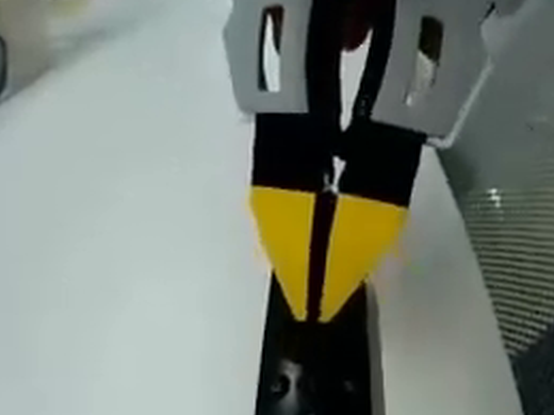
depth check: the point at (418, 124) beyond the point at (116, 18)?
no

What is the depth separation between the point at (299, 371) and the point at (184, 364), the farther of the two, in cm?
2.2 cm

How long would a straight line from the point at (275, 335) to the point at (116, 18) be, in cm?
77.9 cm

